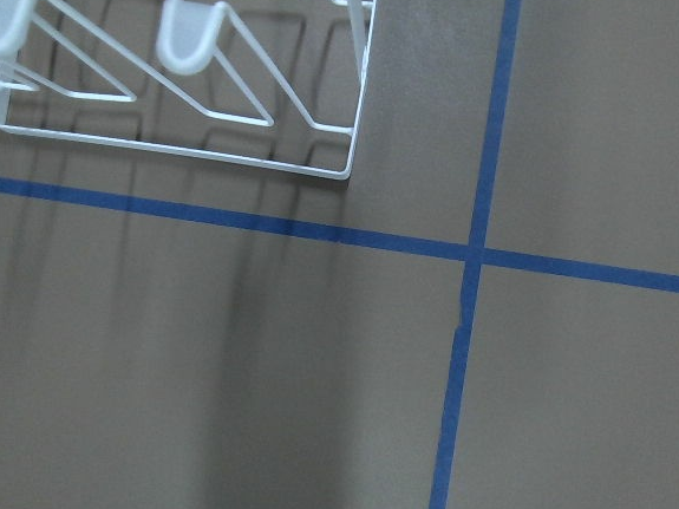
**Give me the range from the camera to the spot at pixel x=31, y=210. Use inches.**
About 13.9 inches

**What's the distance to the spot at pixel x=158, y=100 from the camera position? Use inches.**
About 13.8 inches

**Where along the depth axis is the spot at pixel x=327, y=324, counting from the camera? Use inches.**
About 13.1 inches

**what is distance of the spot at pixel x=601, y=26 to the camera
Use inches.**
About 13.0 inches

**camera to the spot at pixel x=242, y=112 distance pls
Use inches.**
About 13.6 inches

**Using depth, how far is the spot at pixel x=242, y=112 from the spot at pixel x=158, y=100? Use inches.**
About 2.1 inches

